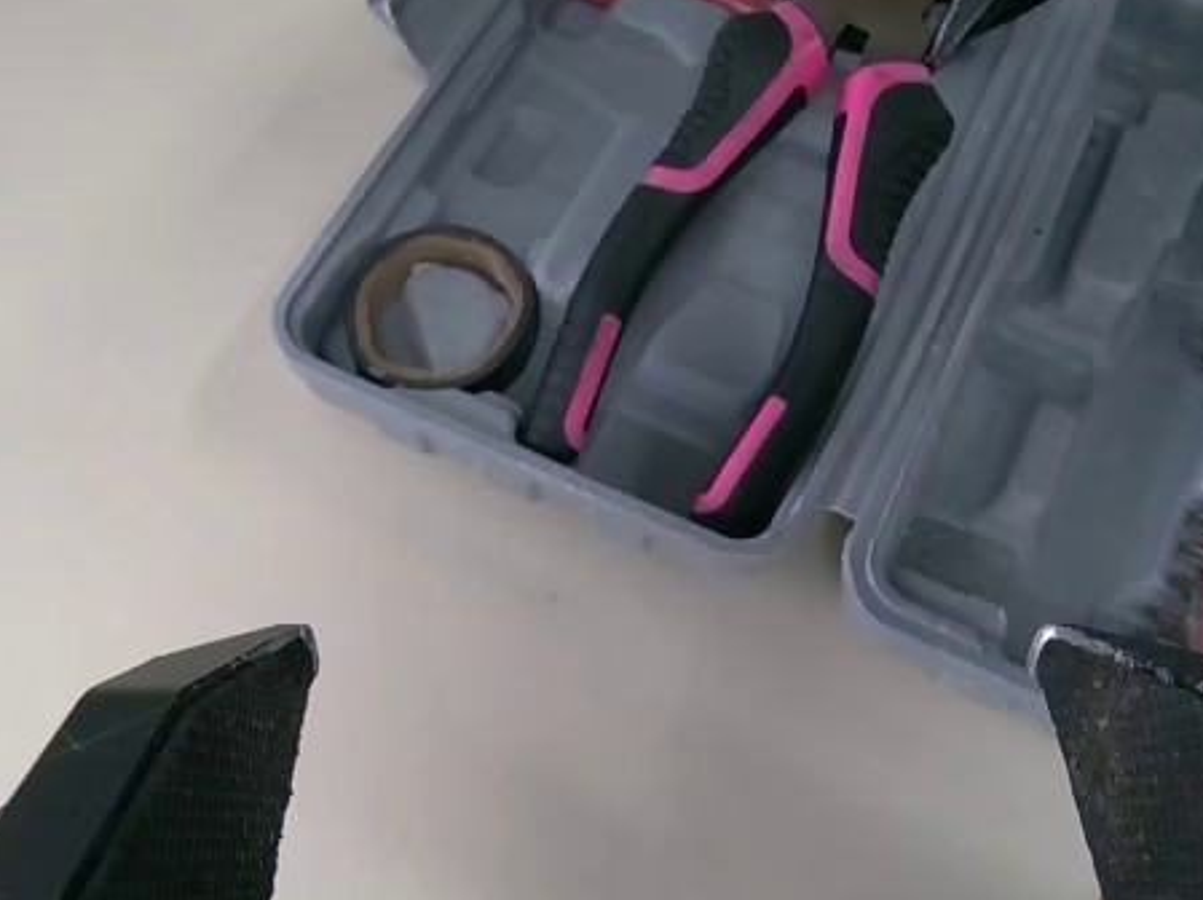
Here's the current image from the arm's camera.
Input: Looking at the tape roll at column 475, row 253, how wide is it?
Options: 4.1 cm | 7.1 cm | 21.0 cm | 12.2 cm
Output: 4.1 cm
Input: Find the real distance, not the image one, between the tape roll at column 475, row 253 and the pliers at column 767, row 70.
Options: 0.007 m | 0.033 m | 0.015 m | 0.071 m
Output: 0.071 m
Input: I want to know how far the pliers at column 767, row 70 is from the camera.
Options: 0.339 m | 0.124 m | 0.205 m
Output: 0.205 m
